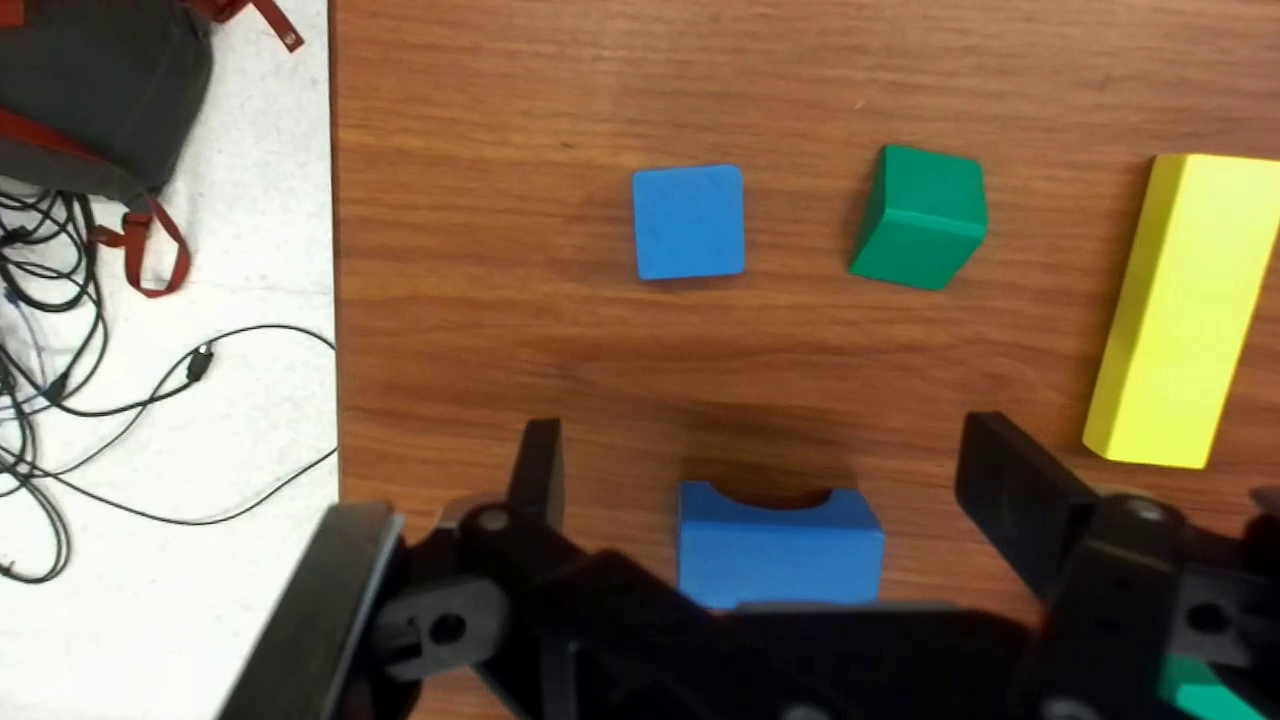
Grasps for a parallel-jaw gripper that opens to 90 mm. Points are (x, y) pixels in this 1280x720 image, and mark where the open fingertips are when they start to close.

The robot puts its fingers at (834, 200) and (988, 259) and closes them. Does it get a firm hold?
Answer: Yes

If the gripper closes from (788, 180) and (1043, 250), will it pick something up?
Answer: Yes

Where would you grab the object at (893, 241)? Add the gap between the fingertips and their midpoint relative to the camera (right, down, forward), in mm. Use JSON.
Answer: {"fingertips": [[830, 198], [1002, 235]], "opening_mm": 52, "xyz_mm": [82, -43, 219]}

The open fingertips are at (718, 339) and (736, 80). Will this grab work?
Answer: Yes

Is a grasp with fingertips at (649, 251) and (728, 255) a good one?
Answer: No

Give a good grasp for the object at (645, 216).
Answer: [[604, 221], [772, 214]]

